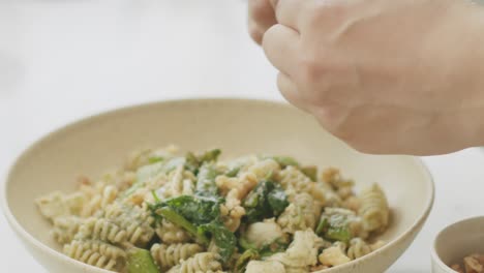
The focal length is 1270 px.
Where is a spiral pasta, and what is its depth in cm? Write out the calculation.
Pixel: (131, 222)
Endpoints: (110, 206), (152, 237)
Size in pixels = √((152 − 110)² + (237 − 206)²) = 52 px
Physical size ≈ 2.9 cm
Distance = focal length × physical size ÷ size in pixels = 1270 × 2.9 ÷ 52 = 70.8 cm
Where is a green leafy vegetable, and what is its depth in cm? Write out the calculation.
Pixel: (199, 220)
Endpoints: (158, 202), (236, 243)
Size in pixels = √((236 − 158)² + (243 − 202)²) = 88 px
Physical size ≈ 4.8 cm
Distance = focal length × physical size ÷ size in pixels = 1270 × 4.8 ÷ 88 = 69.3 cm
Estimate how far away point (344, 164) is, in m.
0.795
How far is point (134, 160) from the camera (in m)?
0.796
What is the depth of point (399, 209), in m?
0.733
